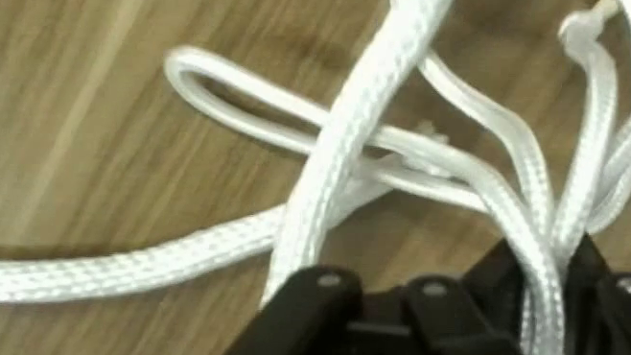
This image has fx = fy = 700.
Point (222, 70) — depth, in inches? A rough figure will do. Around 9in.
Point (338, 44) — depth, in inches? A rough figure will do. Around 9in.
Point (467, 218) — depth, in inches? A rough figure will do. Around 10in.
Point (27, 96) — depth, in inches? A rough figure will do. Around 9in.
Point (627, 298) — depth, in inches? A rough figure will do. Around 5in.
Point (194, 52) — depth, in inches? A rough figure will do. Around 9in.
